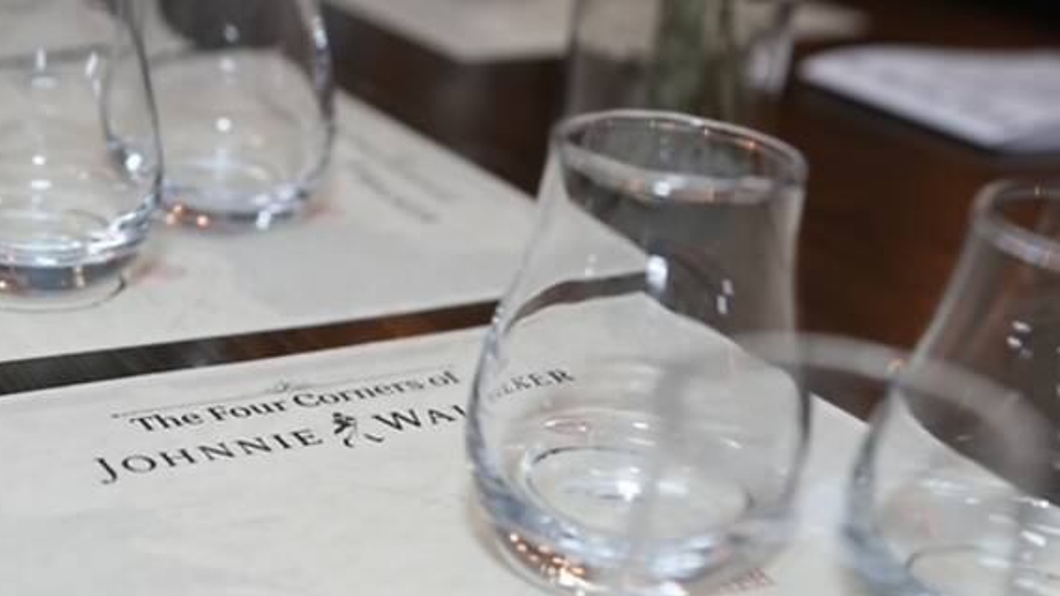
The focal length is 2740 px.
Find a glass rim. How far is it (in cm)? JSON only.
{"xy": [694, 124], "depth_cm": 64.0}
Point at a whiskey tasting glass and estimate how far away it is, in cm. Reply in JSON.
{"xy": [614, 339], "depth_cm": 63.2}
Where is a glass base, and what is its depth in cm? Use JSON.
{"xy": [28, 281], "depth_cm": 72.0}
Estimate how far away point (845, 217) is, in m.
0.90
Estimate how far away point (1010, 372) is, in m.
0.63
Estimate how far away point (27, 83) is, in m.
0.75
